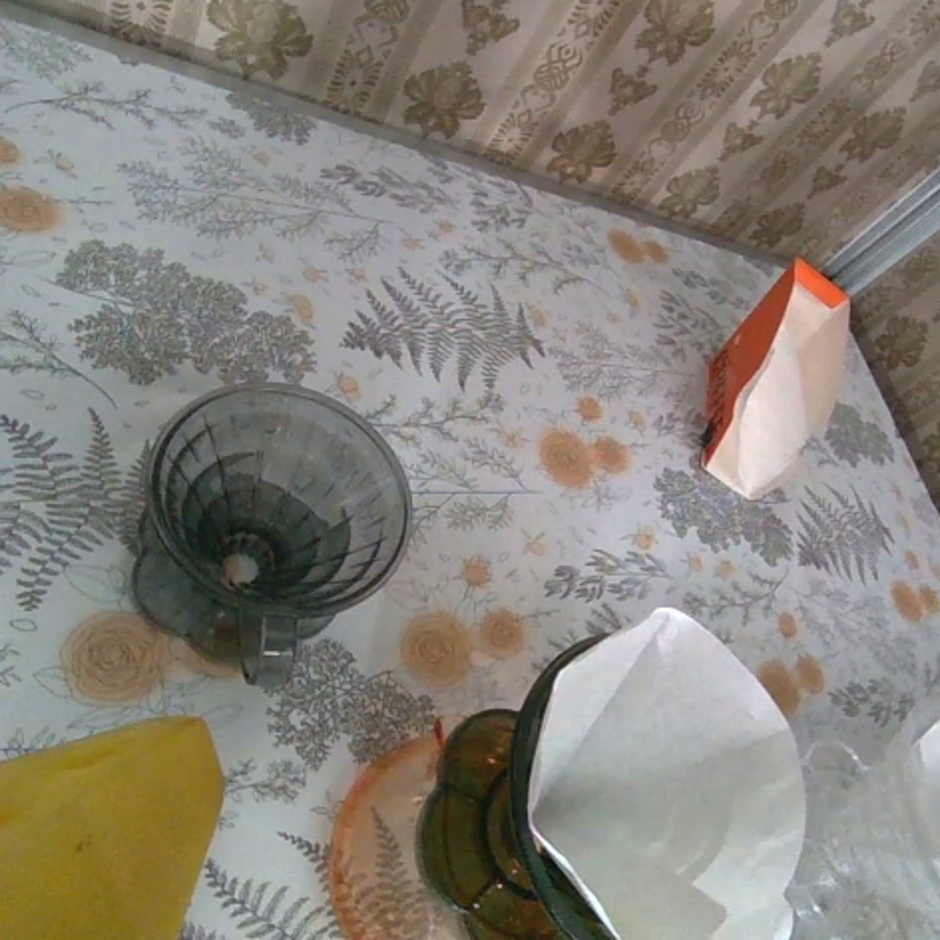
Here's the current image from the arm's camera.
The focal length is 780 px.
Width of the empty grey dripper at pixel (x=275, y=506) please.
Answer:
9.9 centimeters
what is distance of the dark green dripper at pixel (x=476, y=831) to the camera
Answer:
28.3 centimeters
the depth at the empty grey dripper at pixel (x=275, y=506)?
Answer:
36.8 centimeters
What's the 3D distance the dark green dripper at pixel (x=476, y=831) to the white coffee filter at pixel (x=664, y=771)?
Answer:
7.2 centimeters
